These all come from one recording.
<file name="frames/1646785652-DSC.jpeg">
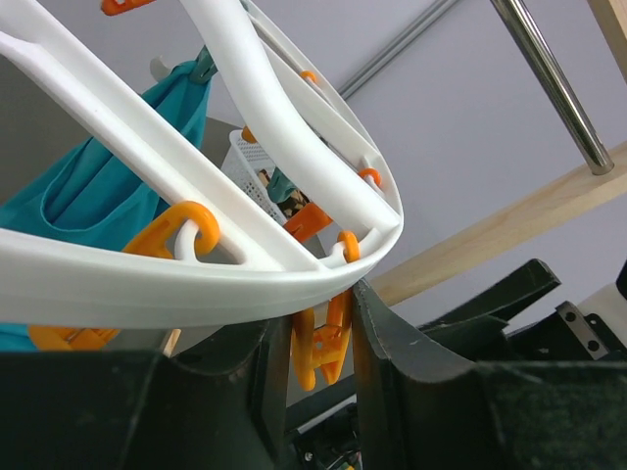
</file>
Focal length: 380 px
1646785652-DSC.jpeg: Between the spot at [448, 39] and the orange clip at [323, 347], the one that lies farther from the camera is the spot at [448, 39].
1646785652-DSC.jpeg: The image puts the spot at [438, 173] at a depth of 913 millimeters.
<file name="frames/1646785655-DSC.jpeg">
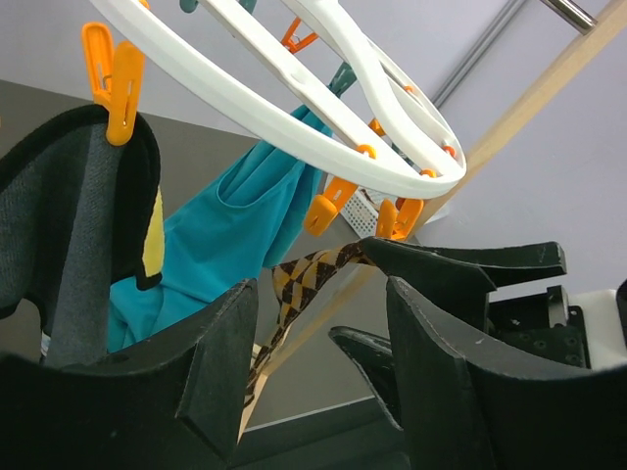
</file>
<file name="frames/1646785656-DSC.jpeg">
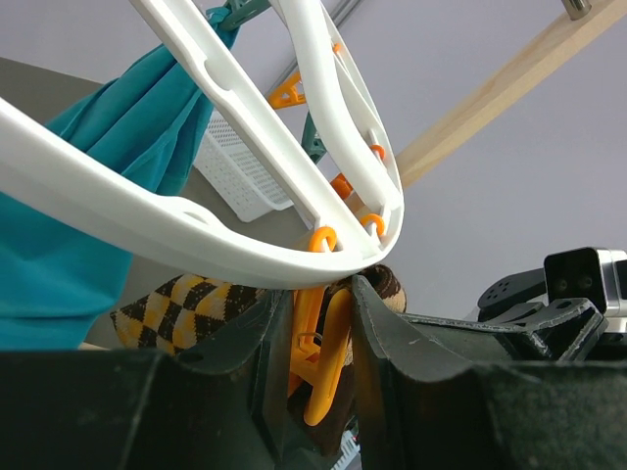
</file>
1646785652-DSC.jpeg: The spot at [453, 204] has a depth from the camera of 891 millimeters.
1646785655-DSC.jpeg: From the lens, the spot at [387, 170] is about 217 millimeters away.
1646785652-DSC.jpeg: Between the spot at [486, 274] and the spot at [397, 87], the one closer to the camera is the spot at [486, 274].
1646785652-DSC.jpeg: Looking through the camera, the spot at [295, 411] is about 691 millimeters away.
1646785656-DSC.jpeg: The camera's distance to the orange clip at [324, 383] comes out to 138 millimeters.
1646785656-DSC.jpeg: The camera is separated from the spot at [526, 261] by 821 millimeters.
